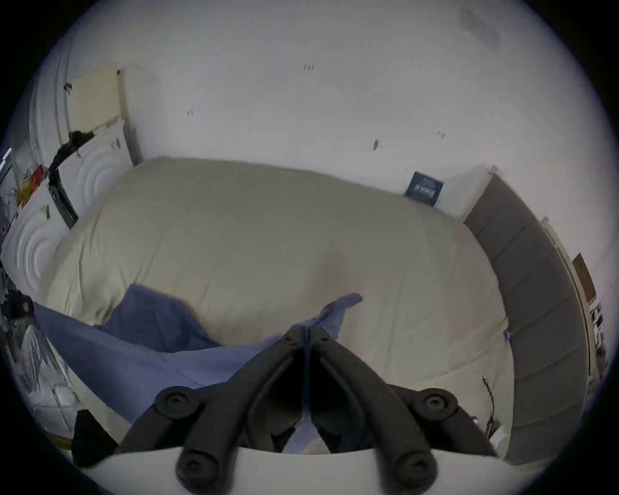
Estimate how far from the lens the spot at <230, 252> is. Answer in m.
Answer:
~0.446 m
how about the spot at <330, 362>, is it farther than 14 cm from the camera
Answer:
No
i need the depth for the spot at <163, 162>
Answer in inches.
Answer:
~31.8 in
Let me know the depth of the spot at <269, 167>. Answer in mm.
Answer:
~795 mm
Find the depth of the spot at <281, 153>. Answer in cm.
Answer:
~81.0 cm
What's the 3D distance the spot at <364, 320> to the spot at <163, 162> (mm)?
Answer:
~1306 mm
